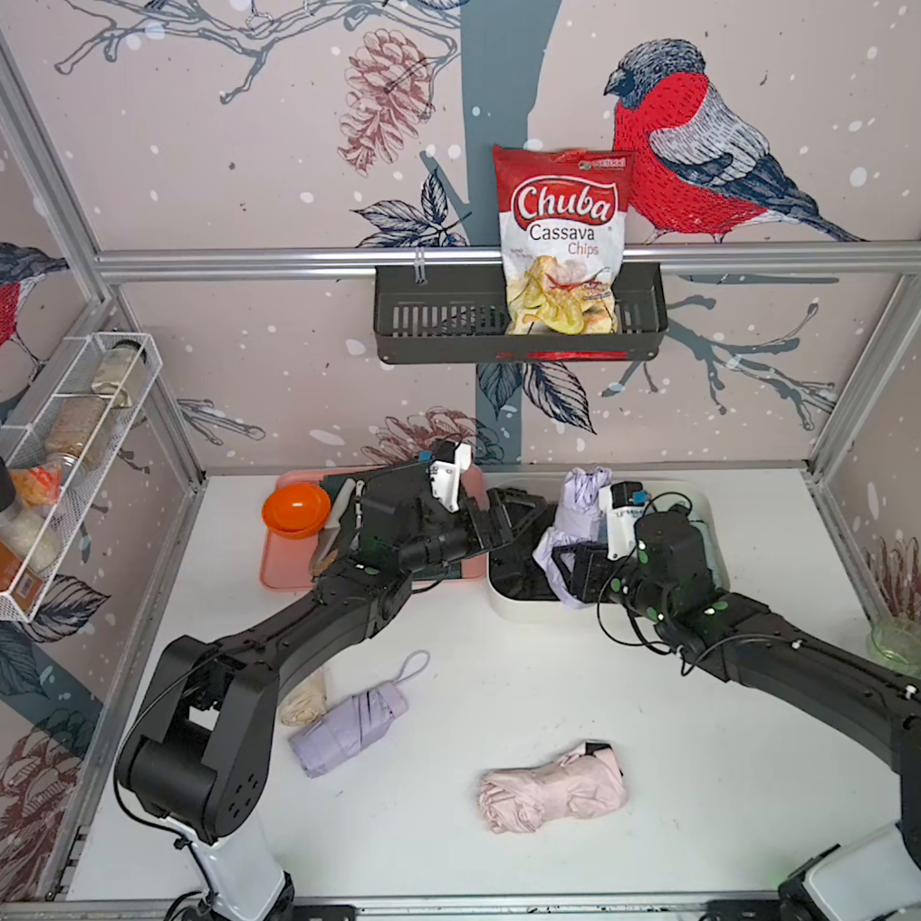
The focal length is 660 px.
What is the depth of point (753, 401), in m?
1.20
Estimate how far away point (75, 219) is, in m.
0.89
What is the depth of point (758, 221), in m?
0.94
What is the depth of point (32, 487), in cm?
69.6
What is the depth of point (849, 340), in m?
1.10
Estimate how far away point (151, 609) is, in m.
1.10
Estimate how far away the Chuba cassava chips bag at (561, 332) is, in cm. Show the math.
True size ≈ 14.5 cm
Opposite edges: (507, 334), (615, 331)
Apparent size = √((615 - 507)² + (334 - 331)²) = 108 px
Depth = focal length × true size / apparent size = 660 × 14.5 / 108 = 88.6 cm
